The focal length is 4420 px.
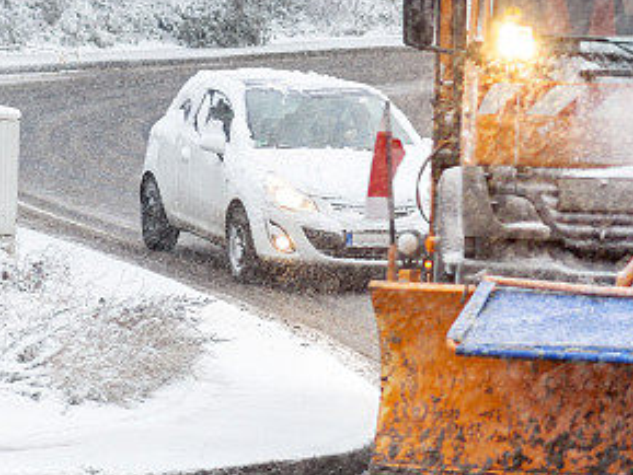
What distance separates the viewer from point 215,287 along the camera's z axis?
30559 millimetres

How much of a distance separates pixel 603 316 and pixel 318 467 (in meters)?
2.69

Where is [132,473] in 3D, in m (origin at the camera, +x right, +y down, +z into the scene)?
(-0.70, 0.90, 16.80)

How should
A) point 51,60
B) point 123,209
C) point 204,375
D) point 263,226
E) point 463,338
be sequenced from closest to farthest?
point 463,338 → point 204,375 → point 263,226 → point 123,209 → point 51,60

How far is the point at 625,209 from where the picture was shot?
57.9 feet

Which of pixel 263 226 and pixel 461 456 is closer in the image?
pixel 461 456

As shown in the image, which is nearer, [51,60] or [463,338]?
[463,338]

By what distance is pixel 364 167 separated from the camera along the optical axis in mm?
31604

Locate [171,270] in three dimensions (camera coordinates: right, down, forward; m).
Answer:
(-1.06, 0.24, 32.54)

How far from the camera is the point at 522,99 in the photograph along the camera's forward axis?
1791cm

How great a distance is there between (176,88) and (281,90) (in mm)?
33671

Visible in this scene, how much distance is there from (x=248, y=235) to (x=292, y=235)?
0.74m

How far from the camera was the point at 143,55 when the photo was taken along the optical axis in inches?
3134

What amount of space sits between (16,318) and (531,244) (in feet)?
16.0

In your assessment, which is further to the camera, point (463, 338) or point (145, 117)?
point (145, 117)

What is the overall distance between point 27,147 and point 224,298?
72.4ft

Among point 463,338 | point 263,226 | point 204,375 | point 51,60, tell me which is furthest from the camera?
point 51,60

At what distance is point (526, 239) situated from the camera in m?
17.8

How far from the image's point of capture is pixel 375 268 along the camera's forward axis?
104 ft

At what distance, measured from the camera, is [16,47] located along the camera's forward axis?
78267mm

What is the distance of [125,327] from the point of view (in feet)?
73.3

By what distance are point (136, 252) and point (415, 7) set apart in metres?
15.2

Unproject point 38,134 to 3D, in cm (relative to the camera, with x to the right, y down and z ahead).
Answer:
(-338, -125, 5393)
